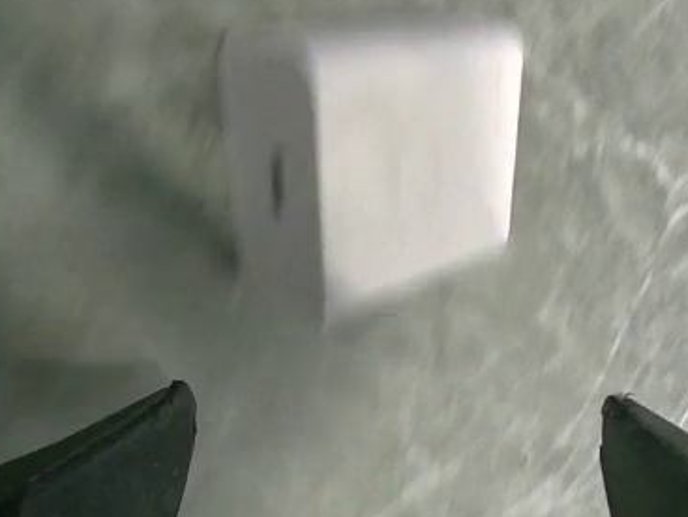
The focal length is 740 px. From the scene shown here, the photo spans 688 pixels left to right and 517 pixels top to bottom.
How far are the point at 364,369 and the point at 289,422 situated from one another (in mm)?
26

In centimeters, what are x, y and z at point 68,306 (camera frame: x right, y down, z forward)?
(-5.2, 0.9, 14.6)

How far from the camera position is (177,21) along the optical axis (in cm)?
14.3

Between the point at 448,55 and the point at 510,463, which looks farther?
the point at 510,463

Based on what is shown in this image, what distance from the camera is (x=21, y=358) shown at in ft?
0.471

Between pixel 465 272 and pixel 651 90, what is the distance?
0.103 meters

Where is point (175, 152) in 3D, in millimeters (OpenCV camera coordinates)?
(-33, -20, 150)

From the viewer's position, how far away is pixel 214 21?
0.148 metres

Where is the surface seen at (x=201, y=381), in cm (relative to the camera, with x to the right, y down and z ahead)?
(-3.2, 2.8, 17.1)

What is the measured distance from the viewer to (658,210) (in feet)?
0.946

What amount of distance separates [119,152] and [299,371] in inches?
2.90

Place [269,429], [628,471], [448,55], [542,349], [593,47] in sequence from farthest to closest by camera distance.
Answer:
[542,349] → [593,47] → [269,429] → [448,55] → [628,471]

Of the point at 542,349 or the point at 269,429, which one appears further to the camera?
the point at 542,349

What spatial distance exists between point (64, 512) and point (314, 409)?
0.102 metres

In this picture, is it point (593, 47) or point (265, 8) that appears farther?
point (593, 47)

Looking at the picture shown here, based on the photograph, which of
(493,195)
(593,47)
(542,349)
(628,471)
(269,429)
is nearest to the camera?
(628,471)

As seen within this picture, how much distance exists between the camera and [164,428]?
0.134 m

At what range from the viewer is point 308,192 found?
0.140 metres

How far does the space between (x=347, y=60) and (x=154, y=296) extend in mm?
64

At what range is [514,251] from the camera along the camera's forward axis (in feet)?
0.768

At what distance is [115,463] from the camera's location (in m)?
0.115

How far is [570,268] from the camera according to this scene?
0.259 m

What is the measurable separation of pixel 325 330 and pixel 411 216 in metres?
0.051
